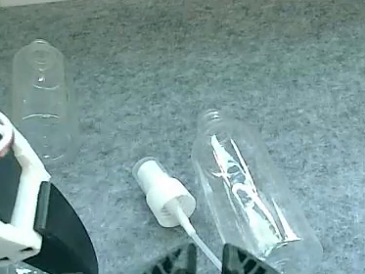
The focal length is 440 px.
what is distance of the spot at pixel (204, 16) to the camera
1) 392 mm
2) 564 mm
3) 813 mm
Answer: 1)
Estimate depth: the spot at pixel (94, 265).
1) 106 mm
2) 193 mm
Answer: 2)
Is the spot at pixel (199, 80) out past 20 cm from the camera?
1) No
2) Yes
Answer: 2)
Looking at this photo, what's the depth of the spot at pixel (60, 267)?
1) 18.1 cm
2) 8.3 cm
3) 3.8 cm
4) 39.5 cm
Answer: 1)
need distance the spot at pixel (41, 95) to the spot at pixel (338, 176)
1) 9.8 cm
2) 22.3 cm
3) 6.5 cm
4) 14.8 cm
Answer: 2)
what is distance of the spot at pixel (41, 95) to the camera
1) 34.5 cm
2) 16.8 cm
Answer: 1)
